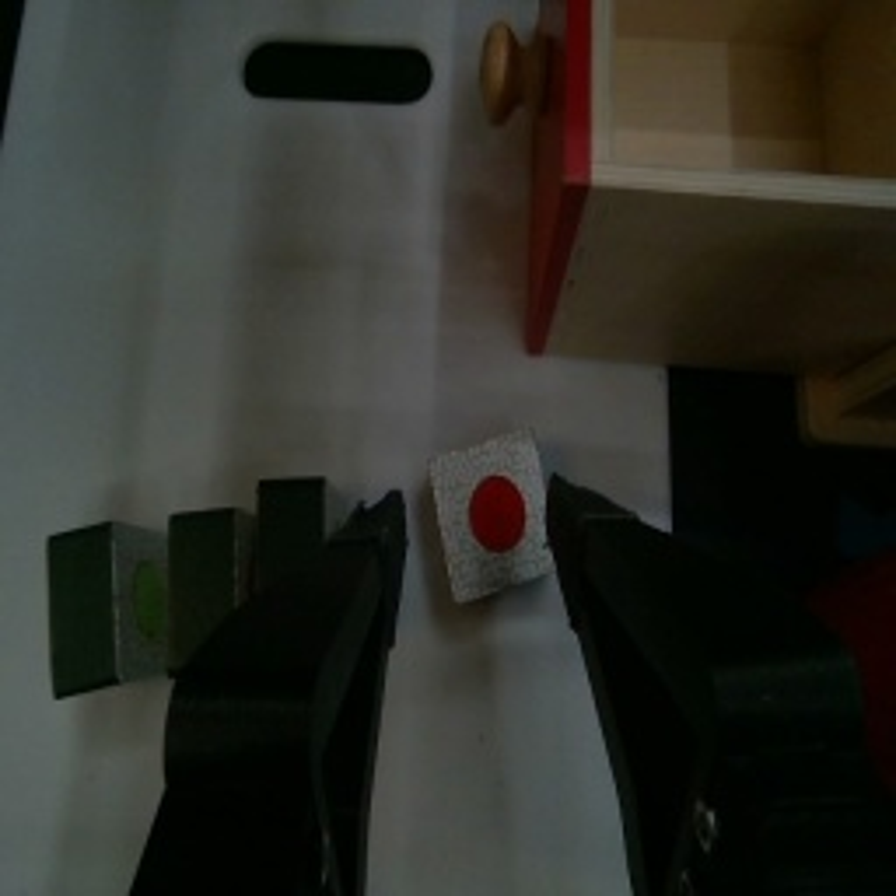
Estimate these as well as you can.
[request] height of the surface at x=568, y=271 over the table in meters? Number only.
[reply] 0.056
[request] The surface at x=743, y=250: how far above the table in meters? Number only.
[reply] 0.071
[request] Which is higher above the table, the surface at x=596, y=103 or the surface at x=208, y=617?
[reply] surface at x=596, y=103
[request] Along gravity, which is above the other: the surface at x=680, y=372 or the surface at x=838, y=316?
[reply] surface at x=838, y=316
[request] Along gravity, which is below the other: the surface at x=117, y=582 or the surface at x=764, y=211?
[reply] surface at x=117, y=582
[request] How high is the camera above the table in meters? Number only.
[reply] 0.201
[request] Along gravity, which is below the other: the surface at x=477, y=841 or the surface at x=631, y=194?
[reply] surface at x=477, y=841
